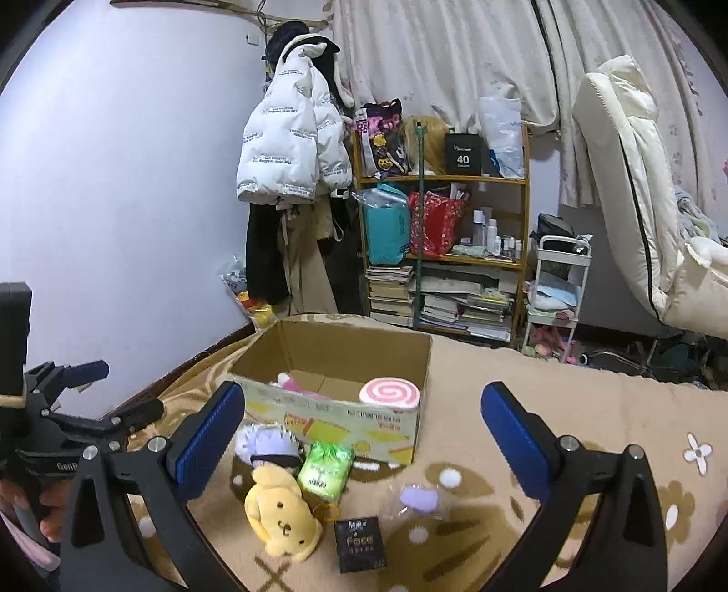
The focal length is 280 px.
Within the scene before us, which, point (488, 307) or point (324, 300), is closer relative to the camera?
point (488, 307)

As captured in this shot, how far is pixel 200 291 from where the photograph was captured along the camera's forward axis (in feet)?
3.860

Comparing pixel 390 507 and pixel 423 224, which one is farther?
pixel 423 224

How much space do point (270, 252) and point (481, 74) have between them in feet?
3.930

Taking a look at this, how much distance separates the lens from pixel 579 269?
91.2 centimetres

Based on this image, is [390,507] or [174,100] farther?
[174,100]

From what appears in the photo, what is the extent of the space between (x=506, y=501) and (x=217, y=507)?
0.353 m

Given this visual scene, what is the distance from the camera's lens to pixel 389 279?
3.933ft

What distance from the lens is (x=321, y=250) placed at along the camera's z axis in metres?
1.256

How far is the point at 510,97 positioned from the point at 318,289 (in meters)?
1.206

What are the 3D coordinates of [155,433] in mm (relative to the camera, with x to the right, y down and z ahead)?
(-365, 231, 353)

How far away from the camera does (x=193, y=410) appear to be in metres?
0.419

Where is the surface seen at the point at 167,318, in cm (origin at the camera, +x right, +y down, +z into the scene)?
(-88.6, 7.3, 105.0)

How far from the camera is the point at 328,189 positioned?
41.99 inches

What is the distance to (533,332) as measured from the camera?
41.09 inches

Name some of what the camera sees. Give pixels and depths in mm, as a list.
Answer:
- open cardboard box [337, 410]: 286 mm
- black packet [360, 542]: 204 mm
- purple-and-white doll [269, 444]: 278 mm
- wooden shelf [485, 262]: 1014 mm
- green packet [326, 469]: 286 mm
- pink swirl roll plush [389, 393]: 355 mm

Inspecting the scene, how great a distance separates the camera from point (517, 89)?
2.465 feet

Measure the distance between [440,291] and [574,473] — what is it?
3.753 ft
